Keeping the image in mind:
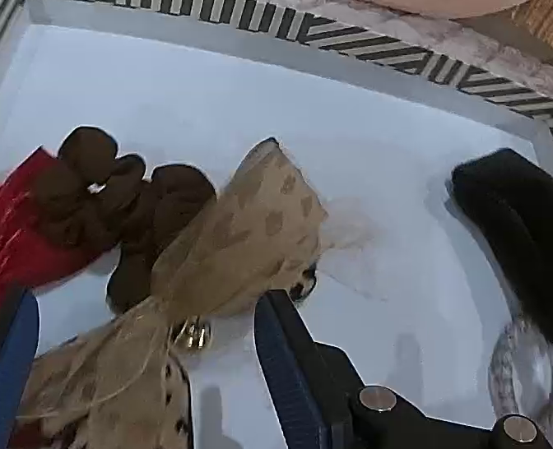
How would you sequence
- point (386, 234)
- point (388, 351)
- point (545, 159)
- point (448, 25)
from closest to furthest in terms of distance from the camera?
point (388, 351) → point (386, 234) → point (545, 159) → point (448, 25)

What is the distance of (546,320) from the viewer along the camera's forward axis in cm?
21.8

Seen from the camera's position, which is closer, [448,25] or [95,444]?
[95,444]

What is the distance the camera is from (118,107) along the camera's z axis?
21.8 cm

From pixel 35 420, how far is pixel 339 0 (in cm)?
31.2

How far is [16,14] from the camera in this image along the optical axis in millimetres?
204

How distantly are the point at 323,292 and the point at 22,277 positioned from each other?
118 millimetres

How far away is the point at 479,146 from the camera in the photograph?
28.6 cm

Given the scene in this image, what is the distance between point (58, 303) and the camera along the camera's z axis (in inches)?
6.70

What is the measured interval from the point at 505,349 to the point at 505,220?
0.200ft

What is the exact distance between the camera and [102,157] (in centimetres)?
15.9

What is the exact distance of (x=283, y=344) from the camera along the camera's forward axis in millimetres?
101

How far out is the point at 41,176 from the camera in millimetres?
160

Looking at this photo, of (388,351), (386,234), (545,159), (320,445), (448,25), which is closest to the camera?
(320,445)

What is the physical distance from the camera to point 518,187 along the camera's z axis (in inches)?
9.23

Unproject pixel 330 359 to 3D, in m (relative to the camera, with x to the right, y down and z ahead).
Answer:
(0.011, 0.026, 0.096)

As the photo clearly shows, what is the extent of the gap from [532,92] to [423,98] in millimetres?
74

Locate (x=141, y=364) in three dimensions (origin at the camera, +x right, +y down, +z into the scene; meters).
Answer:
(-0.039, 0.043, 0.145)

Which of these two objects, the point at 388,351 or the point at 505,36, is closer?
the point at 388,351

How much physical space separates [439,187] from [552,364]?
0.369 ft

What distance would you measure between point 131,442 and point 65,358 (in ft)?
0.112

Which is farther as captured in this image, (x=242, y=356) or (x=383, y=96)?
(x=383, y=96)

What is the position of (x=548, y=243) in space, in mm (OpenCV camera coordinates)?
(134, 11, 222)
